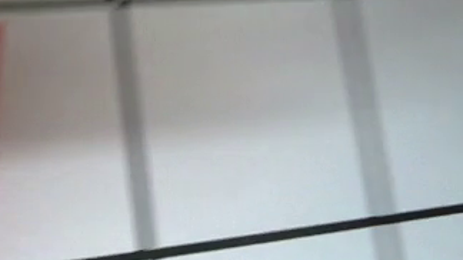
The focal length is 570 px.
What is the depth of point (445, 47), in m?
0.26
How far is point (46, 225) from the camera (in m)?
0.21
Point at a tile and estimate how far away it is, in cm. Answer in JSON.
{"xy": [245, 109], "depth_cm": 23.1}
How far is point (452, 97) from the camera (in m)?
0.25
